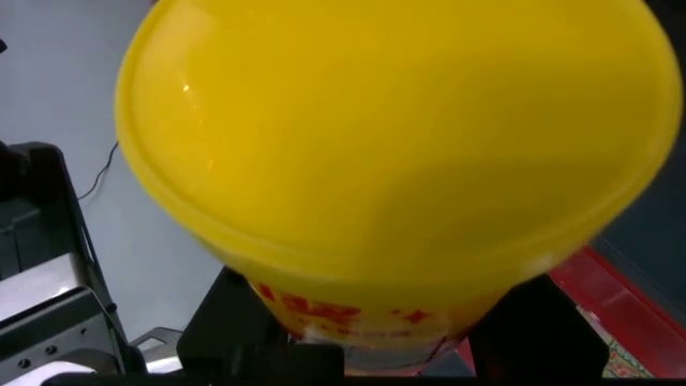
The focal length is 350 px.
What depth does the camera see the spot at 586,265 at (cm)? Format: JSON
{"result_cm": 23.8}
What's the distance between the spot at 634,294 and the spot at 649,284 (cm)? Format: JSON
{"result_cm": 1.1}
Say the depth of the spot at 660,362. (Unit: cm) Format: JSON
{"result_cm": 21.9}
